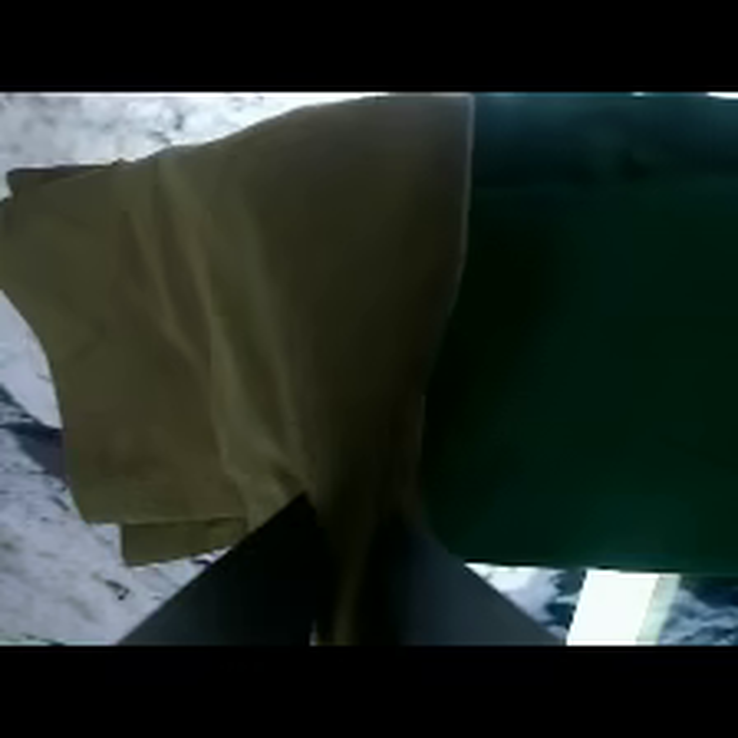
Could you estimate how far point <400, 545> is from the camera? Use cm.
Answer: about 13.4 cm
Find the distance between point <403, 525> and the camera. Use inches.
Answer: about 5.7 in
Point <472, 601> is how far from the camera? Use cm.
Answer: about 11.1 cm
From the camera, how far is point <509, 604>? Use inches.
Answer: about 4.4 in
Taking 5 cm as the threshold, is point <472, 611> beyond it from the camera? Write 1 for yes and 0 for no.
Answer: 1
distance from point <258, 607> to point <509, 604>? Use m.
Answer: about 0.037 m
